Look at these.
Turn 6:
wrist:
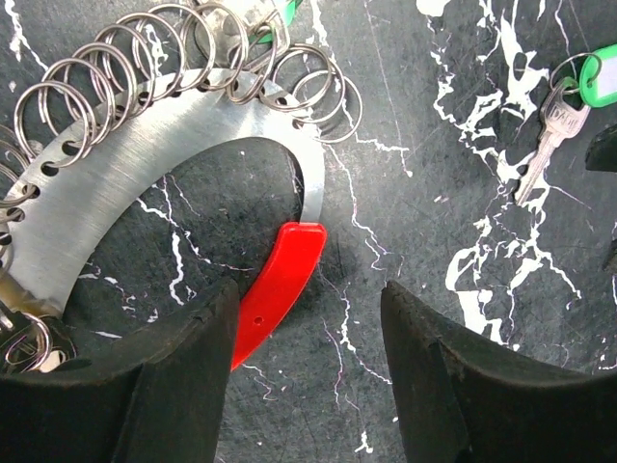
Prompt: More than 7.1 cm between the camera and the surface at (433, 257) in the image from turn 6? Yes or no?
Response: yes

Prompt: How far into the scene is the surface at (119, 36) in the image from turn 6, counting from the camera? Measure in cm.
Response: 11.4 cm

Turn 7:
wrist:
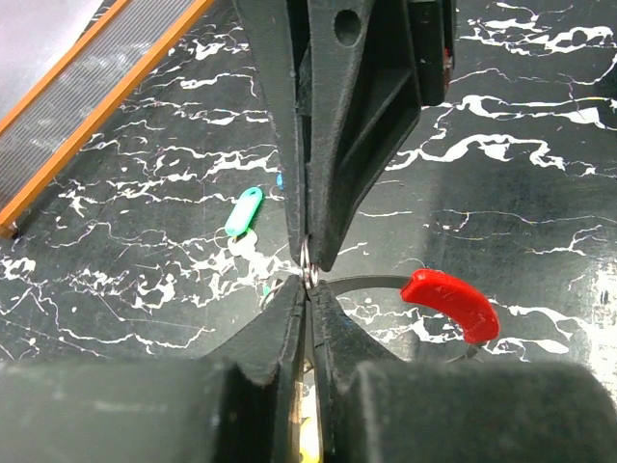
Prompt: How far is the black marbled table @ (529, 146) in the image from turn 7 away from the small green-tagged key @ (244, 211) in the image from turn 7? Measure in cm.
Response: 22.2 cm

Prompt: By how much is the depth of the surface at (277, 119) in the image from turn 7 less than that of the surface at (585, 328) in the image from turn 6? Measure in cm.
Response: 8.9 cm

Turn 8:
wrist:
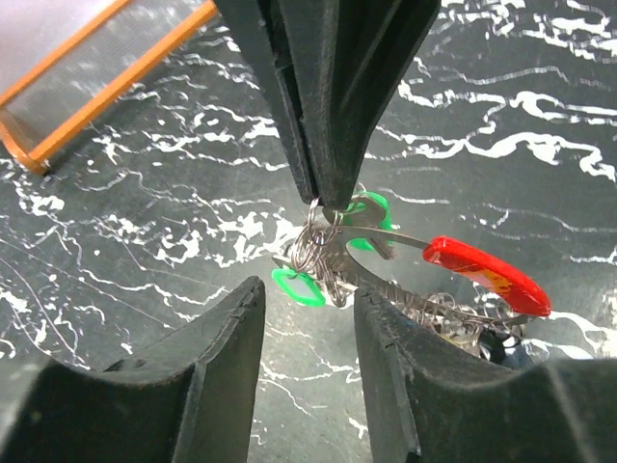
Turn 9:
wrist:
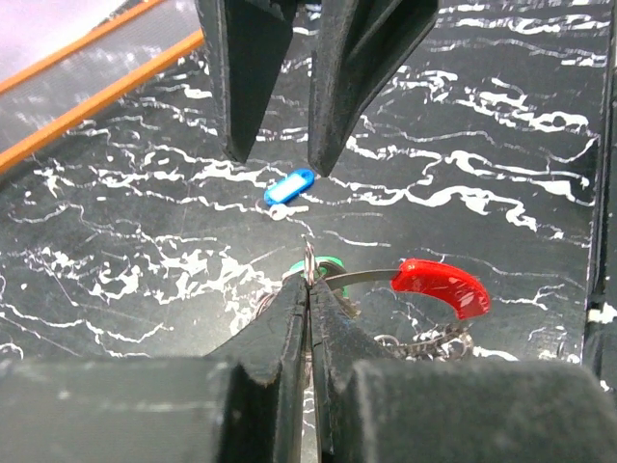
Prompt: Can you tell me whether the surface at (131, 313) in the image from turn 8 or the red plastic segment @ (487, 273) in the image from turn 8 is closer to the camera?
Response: the red plastic segment @ (487, 273) in the image from turn 8

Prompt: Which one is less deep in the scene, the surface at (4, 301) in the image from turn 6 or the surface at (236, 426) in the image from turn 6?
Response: the surface at (4, 301) in the image from turn 6

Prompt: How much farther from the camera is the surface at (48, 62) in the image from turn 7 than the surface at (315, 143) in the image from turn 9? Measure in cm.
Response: 48.7 cm

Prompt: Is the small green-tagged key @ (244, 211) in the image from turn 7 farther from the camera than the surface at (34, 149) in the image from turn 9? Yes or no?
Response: no

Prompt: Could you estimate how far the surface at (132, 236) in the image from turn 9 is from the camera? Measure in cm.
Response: 36.6 cm

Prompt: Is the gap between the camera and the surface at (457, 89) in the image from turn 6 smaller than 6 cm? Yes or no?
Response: no

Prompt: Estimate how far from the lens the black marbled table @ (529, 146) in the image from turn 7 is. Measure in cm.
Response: 28.8 cm

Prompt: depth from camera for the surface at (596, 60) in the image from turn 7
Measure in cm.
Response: 30.0 cm

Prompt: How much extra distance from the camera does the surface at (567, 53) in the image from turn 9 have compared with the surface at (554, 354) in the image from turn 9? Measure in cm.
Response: 16.4 cm

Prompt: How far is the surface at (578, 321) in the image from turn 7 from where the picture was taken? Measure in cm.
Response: 22.9 cm

